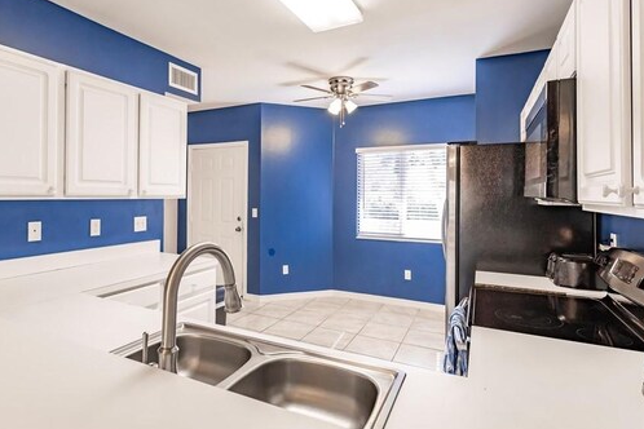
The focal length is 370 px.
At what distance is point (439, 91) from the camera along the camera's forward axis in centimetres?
408

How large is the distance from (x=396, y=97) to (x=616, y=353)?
11.7 feet

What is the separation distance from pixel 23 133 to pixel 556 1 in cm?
300

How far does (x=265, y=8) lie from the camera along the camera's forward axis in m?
2.18

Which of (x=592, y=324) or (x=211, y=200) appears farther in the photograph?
(x=211, y=200)

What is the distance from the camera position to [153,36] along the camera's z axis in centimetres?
251

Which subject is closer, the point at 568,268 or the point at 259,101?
the point at 568,268

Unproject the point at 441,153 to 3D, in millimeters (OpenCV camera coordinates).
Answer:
(1338, -711, 4356)

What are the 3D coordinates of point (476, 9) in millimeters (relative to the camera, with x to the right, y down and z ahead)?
(927, -1251, 2302)

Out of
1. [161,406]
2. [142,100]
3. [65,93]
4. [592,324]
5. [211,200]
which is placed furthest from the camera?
[211,200]

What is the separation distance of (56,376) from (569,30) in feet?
6.57

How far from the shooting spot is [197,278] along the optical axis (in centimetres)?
238

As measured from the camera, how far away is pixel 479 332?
1.39m

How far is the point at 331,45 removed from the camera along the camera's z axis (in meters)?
2.80

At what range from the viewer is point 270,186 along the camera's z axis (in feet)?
15.0

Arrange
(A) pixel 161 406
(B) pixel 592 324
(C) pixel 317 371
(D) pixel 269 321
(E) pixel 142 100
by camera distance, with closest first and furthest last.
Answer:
(A) pixel 161 406
(C) pixel 317 371
(B) pixel 592 324
(E) pixel 142 100
(D) pixel 269 321

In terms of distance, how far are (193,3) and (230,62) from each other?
100 cm

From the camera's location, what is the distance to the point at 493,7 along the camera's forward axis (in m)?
2.28

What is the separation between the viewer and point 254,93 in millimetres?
4101

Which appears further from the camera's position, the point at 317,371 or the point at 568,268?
the point at 568,268

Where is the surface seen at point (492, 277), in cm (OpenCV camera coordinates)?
(92, 34, 217)

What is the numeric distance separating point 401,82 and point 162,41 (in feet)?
7.46

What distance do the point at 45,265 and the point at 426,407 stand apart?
2254 millimetres
